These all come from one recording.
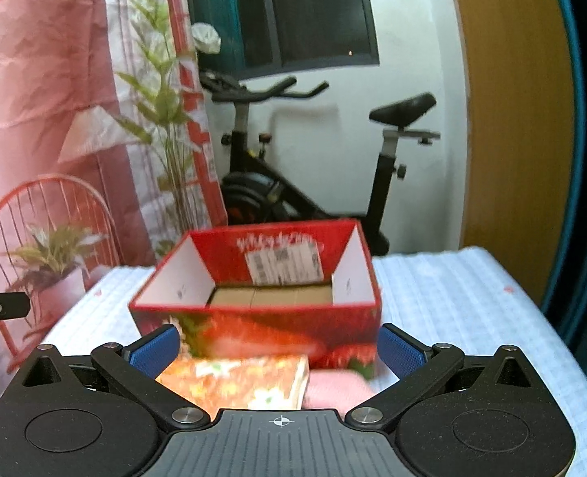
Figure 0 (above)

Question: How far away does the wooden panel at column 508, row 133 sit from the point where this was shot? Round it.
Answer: Approximately 55 centimetres

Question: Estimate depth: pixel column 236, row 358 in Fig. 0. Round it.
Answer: Approximately 35 centimetres

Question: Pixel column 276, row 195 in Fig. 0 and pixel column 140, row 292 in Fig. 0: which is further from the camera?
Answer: Pixel column 276, row 195 in Fig. 0

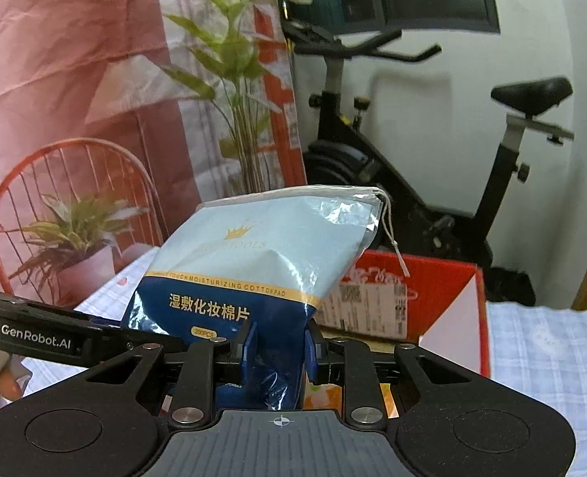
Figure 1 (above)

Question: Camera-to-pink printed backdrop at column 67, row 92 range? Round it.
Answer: Approximately 42 centimetres

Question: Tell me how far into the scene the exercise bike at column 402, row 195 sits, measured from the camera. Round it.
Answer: Approximately 93 centimetres

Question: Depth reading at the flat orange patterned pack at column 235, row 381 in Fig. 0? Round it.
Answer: Approximately 29 centimetres

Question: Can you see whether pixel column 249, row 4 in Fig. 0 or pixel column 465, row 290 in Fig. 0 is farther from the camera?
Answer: Pixel column 249, row 4 in Fig. 0

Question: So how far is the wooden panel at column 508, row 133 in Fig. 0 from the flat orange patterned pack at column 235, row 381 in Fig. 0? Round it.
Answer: Approximately 74 centimetres

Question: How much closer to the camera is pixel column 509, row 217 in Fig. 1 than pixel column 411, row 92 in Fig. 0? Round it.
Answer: 18 centimetres

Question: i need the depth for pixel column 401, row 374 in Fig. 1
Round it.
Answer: Approximately 7 centimetres

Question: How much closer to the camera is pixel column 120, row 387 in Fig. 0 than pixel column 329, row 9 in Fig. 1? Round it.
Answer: 108 centimetres

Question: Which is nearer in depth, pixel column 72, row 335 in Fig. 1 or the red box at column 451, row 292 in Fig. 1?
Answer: Pixel column 72, row 335 in Fig. 1

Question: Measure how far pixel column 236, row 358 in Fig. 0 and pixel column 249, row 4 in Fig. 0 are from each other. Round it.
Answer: Approximately 172 centimetres

